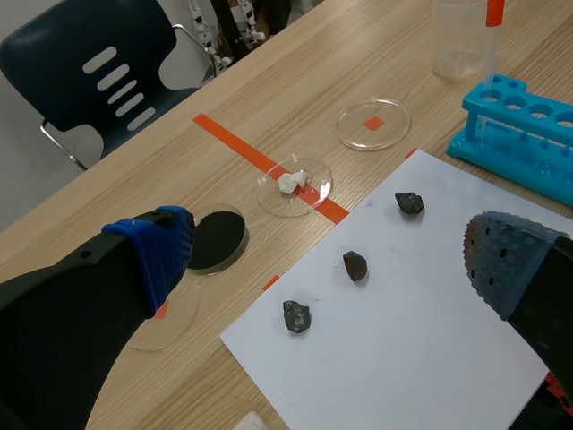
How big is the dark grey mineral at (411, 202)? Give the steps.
True size ≈ 2.4 cm
Edge pixels: (399, 204), (423, 201)
Size in the image = √((423 − 399)² + (204 − 201)²) = 24 px
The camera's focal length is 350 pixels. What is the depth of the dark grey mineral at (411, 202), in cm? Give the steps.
Distance = focal length × true size ÷ size in the image = 350 × 2.4 ÷ 24 = 35.0 cm
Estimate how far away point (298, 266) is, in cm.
35.2
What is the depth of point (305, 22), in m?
0.642
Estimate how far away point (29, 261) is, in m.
0.458
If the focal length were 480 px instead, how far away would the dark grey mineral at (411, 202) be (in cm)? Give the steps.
Distance = focal length × true size ÷ size in the image = 480 × 2.4 ÷ 24 = 48.0 cm
